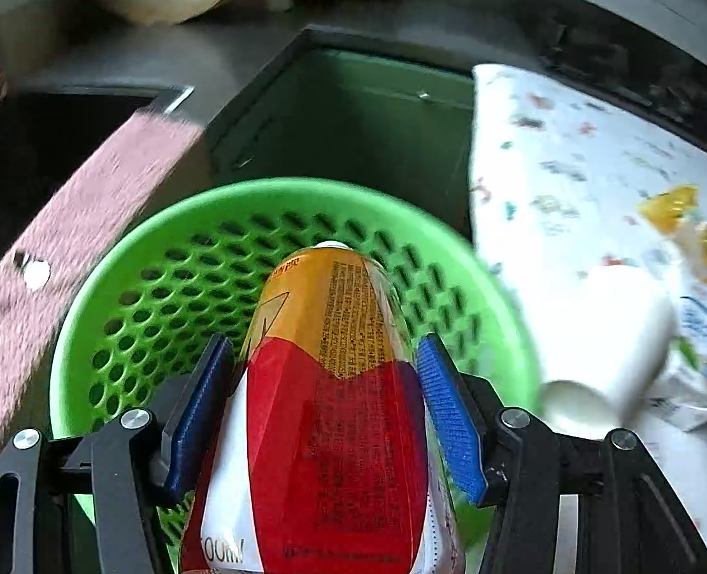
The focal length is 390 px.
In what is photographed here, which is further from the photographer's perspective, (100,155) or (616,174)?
(616,174)

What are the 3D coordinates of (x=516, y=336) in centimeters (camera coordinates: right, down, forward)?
(9.6, 3.1, 21.7)

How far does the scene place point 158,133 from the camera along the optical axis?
13.11 inches

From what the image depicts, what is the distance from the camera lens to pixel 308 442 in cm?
8.6

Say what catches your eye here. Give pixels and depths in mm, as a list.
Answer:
- empty green basket [120,314]: 224 mm
- red-and-orange bottle [330,403]: 98 mm

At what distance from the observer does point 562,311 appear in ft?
0.82

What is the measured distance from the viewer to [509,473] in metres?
0.07

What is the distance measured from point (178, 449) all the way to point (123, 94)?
0.48 meters

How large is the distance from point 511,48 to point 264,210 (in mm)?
663

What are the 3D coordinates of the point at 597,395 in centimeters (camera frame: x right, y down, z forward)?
(11.8, 5.5, 15.9)

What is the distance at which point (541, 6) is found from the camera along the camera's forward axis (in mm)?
811

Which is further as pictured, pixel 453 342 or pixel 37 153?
pixel 37 153

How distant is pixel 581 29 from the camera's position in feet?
2.21

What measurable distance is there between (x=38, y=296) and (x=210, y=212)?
14.7cm

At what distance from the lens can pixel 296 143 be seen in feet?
2.17

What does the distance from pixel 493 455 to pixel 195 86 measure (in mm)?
483

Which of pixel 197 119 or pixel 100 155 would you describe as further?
pixel 197 119

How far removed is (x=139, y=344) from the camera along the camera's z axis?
239mm
